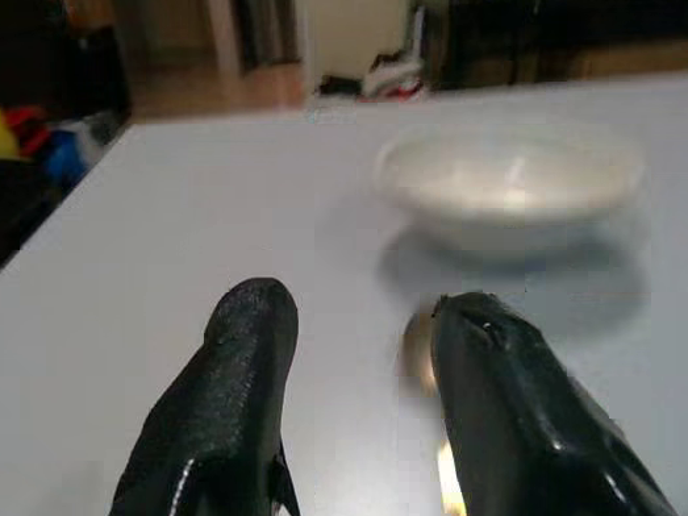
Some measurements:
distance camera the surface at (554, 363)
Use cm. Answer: Approx. 7.2 centimeters
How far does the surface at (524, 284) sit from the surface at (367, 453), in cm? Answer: Approx. 15.5 centimeters
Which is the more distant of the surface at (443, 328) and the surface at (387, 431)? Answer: The surface at (387, 431)
